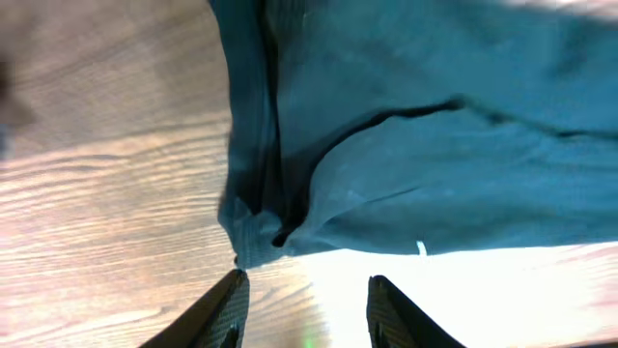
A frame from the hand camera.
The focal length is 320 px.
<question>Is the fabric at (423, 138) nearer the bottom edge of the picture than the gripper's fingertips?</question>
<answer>No</answer>
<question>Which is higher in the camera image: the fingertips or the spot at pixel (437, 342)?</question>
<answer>The fingertips</answer>
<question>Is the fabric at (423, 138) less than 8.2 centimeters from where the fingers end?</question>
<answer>No</answer>
